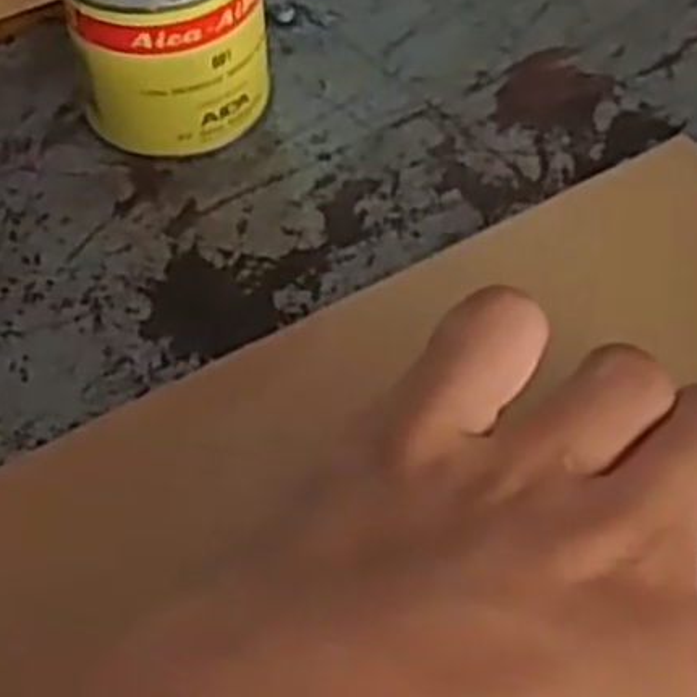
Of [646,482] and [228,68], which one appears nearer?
[646,482]

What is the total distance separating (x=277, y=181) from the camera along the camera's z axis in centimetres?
33.0

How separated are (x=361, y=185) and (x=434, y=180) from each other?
2.0 centimetres

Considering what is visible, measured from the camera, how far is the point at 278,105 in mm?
349

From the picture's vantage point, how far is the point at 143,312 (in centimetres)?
30.2

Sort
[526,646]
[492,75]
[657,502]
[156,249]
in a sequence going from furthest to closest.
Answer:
[492,75], [156,249], [657,502], [526,646]

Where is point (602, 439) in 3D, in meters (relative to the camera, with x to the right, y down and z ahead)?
(0.042, 0.014, 0.203)

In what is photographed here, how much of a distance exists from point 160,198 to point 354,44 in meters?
0.087

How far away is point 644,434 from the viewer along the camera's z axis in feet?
0.680

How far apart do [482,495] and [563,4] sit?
238mm

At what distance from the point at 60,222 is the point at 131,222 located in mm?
21

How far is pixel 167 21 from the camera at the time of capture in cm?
29.5

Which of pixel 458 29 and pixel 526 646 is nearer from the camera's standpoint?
pixel 526 646

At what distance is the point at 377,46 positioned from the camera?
366 millimetres

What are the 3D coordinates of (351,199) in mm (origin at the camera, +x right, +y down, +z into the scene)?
(1, -41, 325)

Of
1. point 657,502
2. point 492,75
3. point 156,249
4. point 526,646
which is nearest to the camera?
point 526,646

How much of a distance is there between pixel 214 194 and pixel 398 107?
64 mm

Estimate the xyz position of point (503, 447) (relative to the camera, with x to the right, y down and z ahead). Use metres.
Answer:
(0.025, 0.015, 0.195)

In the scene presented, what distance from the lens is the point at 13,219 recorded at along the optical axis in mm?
321

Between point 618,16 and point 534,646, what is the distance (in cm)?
26.2

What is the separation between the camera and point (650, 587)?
181mm

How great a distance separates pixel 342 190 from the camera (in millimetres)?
327

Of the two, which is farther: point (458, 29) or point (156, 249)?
point (458, 29)
